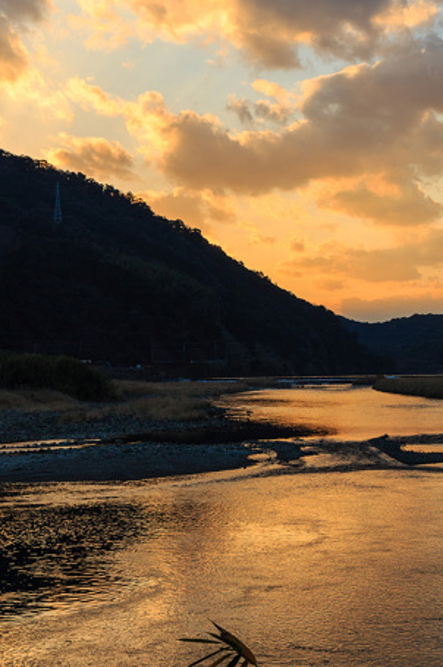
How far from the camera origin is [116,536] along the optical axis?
64.6 feet

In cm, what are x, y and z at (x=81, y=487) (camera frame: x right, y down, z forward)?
(-417, 459, 2740)

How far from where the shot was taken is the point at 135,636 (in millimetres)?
12607

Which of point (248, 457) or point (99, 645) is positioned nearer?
point (99, 645)

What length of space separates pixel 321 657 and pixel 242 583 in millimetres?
3998

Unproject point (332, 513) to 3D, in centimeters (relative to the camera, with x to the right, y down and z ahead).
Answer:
(283, 446, 2184)

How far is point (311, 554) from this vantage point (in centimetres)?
1719

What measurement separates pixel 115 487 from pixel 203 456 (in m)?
7.70

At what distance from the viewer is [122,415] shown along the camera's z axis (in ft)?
181

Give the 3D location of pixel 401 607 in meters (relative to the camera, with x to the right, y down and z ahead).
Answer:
(2.76, 4.13, 13.31)

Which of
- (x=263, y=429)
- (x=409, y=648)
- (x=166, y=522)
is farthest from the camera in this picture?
(x=263, y=429)

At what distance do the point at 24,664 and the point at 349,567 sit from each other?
648cm

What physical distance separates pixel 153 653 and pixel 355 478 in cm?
1726

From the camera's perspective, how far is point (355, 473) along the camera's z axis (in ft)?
96.3

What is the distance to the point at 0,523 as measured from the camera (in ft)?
70.4

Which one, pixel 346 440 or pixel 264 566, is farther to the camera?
pixel 346 440

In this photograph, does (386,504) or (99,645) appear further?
(386,504)

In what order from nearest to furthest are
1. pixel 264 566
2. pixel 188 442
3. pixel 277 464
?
pixel 264 566, pixel 277 464, pixel 188 442

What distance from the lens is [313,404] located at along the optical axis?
74813mm

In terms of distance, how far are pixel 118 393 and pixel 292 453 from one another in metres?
39.3

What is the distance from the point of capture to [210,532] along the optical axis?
19.7 metres

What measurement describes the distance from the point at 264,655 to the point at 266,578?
4250 mm

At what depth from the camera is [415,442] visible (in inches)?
1516
